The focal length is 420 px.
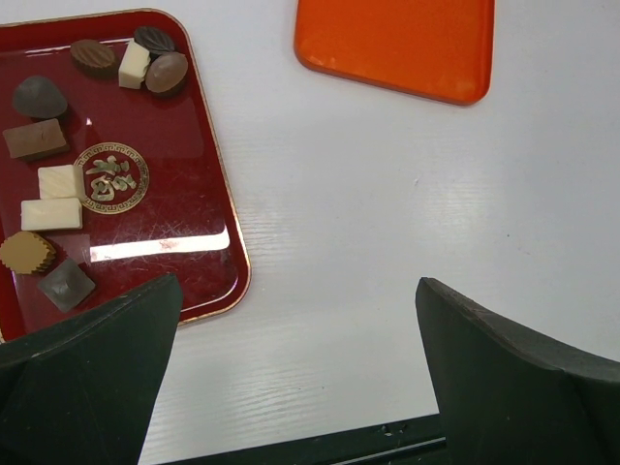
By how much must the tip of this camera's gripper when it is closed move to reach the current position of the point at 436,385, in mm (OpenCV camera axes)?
(42, 28, -24)

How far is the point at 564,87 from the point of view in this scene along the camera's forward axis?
0.418m

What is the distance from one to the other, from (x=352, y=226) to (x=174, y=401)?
0.190m

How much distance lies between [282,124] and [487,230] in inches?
8.01

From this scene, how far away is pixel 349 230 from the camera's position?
0.348m

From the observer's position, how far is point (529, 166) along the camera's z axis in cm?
39.5

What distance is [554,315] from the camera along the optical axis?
375 mm

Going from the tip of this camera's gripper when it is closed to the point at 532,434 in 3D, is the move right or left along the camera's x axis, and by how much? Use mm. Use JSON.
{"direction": "right", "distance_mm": 42}

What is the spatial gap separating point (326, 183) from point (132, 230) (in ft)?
0.511

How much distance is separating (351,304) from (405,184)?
115 millimetres

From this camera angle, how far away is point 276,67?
1.173ft

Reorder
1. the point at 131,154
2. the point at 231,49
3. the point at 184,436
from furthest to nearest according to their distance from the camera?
the point at 231,49 → the point at 131,154 → the point at 184,436

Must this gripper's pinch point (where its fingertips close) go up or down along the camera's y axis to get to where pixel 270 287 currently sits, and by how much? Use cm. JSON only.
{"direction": "down", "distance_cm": 2.4}

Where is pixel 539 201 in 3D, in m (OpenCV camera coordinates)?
(0.215, -0.029, 0.390)

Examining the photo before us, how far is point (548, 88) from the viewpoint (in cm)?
41.4

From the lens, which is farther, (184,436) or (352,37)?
(352,37)

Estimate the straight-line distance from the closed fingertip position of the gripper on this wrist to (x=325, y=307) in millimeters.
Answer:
190

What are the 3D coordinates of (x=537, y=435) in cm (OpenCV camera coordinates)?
(3.8, 3.4, 6.9)

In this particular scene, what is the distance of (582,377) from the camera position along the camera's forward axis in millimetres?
61

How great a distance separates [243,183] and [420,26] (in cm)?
22.6

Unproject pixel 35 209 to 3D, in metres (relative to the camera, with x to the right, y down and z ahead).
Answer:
(-0.186, -0.015, 0.283)

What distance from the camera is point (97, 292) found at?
29.9cm

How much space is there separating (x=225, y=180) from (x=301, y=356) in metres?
0.147

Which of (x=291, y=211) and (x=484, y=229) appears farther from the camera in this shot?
(x=484, y=229)

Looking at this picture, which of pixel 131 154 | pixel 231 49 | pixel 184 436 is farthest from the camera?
pixel 231 49

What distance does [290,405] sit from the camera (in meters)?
0.316

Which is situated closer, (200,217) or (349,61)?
(200,217)
